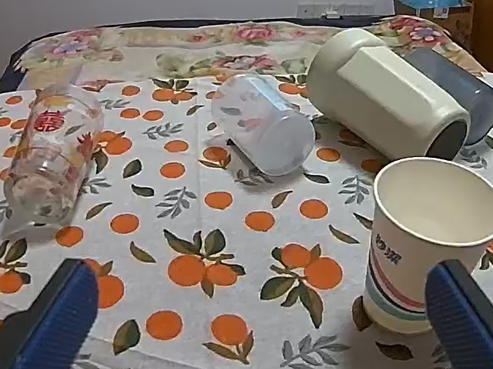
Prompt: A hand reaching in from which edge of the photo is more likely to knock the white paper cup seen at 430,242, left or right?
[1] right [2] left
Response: 1

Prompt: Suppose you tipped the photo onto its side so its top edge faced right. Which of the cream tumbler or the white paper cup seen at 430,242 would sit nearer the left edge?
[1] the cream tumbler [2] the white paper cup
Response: 2

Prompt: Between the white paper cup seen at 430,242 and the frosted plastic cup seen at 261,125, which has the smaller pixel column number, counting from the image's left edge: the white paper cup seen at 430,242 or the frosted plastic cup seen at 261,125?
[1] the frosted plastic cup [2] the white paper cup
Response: 1

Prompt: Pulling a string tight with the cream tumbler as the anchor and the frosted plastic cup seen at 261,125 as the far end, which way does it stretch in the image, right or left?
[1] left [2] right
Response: 1

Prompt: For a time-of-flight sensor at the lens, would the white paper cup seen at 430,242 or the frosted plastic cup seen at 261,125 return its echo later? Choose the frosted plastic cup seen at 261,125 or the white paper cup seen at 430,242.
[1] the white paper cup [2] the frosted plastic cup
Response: 2

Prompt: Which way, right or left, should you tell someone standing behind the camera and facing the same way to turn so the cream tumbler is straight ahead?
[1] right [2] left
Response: 1

